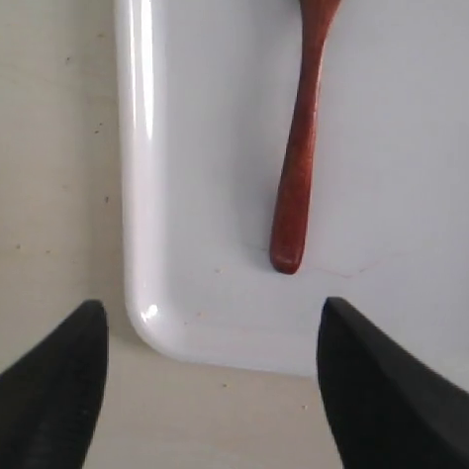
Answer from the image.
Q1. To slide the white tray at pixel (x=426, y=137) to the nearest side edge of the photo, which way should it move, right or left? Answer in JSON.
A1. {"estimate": "right"}

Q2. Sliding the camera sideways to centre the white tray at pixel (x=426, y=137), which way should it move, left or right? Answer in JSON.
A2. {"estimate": "right"}

